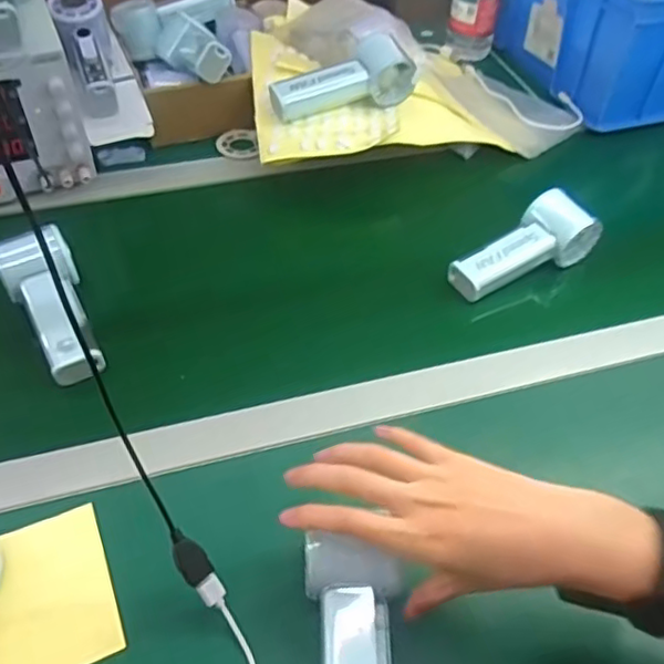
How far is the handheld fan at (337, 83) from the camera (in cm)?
71.3
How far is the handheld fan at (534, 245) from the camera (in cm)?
63.1
